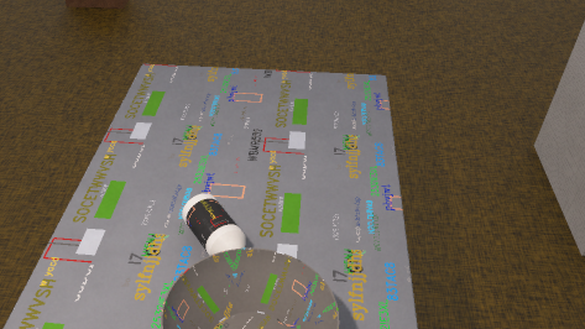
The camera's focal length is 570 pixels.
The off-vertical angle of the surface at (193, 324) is 39°.
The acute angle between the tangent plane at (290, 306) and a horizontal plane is 51°.
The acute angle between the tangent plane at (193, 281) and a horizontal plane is 64°.
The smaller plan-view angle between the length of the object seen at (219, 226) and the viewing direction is 36°.
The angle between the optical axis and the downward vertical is 52°.
